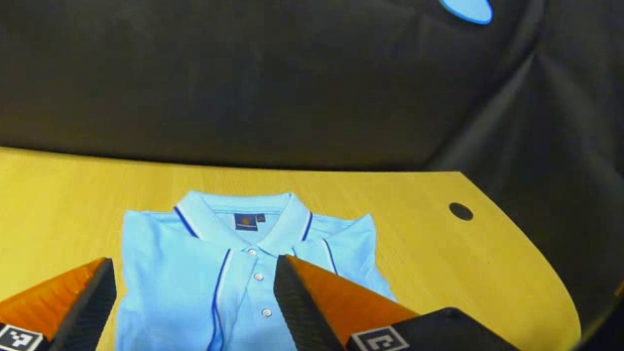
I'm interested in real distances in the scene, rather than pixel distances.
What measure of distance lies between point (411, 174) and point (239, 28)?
435 millimetres

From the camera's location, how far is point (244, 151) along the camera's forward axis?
1.480 feet

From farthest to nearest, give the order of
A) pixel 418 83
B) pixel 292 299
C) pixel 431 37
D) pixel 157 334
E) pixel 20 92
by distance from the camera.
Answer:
1. pixel 418 83
2. pixel 431 37
3. pixel 20 92
4. pixel 157 334
5. pixel 292 299

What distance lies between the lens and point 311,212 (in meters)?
0.407

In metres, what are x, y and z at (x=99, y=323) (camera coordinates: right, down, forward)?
(-0.078, 0.075, 0.096)

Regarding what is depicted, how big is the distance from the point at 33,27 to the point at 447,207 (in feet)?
2.225

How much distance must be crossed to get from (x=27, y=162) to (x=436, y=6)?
0.645 metres

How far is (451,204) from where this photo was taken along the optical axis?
54.4 cm

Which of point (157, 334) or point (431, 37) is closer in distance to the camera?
point (157, 334)

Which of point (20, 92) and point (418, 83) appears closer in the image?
point (20, 92)

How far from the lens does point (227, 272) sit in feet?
0.927

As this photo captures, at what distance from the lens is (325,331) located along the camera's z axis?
0.315 ft

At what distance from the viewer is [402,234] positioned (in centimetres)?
43.3

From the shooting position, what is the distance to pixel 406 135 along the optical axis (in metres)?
0.544

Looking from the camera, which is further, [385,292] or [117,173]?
[117,173]

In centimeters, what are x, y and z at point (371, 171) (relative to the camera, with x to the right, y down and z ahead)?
(11.0, -0.7, 57.7)

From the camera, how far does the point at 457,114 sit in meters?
0.569

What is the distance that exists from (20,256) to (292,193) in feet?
1.075

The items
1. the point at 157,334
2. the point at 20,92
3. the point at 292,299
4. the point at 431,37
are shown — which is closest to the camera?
the point at 292,299

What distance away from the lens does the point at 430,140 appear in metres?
0.583

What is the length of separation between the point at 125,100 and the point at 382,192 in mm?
411

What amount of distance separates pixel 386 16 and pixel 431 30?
92mm

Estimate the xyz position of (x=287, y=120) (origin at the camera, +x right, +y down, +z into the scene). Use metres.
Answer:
(-0.033, -0.086, 0.436)
